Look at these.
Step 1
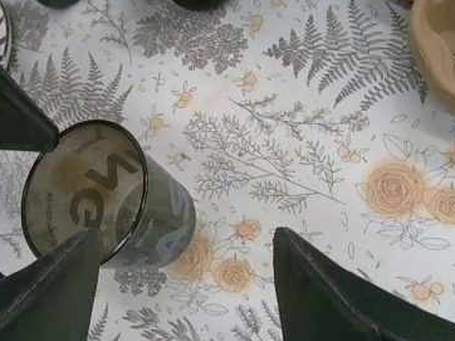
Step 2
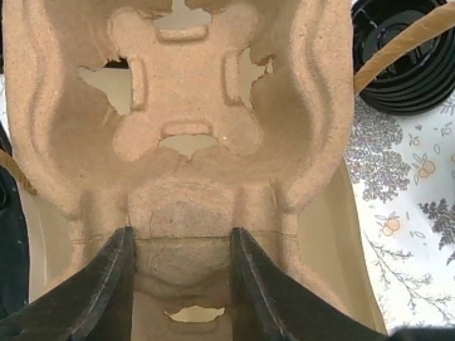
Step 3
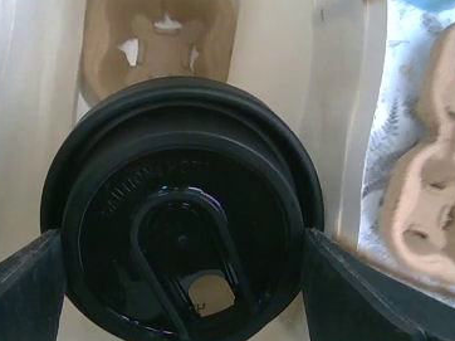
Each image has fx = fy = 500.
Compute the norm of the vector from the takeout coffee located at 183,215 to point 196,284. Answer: 0.023m
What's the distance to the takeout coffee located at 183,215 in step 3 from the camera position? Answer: 0.141m
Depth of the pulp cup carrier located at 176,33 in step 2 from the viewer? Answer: 0.184m
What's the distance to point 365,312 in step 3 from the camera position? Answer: 0.096m
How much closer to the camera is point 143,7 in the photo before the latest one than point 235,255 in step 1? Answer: 0.227m
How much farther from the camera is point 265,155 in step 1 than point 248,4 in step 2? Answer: 0.244m
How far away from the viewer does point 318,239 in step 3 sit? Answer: 0.135m
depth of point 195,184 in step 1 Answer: 0.430m
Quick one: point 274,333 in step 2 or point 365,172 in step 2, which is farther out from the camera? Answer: point 365,172 in step 2
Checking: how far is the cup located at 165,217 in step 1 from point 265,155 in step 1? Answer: 0.132m
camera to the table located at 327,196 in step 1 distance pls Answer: 0.399m
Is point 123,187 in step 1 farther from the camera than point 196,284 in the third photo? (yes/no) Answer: yes
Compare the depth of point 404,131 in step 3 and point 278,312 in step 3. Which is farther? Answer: point 404,131 in step 3
